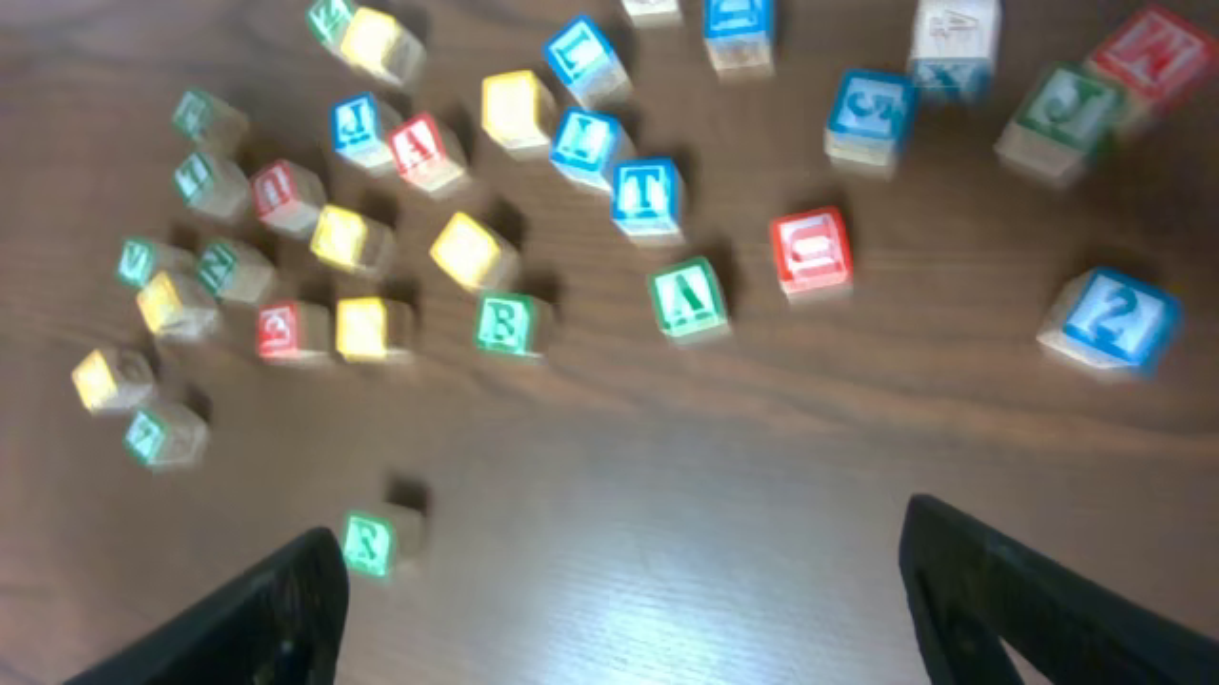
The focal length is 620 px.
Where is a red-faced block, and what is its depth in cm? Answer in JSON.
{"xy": [806, 234], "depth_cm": 27.4}
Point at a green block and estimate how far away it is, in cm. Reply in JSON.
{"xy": [688, 297], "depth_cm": 28.8}
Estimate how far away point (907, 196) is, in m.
0.291
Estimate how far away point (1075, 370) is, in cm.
26.3
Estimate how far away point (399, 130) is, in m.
0.350
